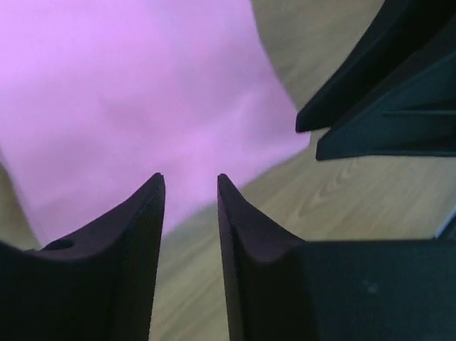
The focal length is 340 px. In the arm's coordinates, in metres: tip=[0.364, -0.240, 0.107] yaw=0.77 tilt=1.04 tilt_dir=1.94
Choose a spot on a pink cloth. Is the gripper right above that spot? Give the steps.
Pink cloth: at (98, 52)
Where the gripper would land: (119, 166)
Offset right in the picture ≈ -0.016 m
Offset up in the picture ≈ 0.074 m
Picture right, in the arm's axes = (cos(yaw), sin(yaw)) = (cos(0.77), sin(0.77)) = (0.718, 0.696)
Picture up, in the arm's axes = (-sin(yaw), cos(yaw)) = (-0.696, 0.718)
Move = offset right * picture right + offset up * picture up = -0.016 * (0.718, 0.696) + 0.074 * (-0.696, 0.718) = (-0.063, 0.042) m
Goal = tip + move = (0.364, -0.240) + (-0.063, 0.042) = (0.301, -0.198) m
Length of the move = sqrt((-0.063)^2 + 0.042^2) = 0.076 m
Lined up (within 0.02 m)? 0.076 >= 0.02, so no
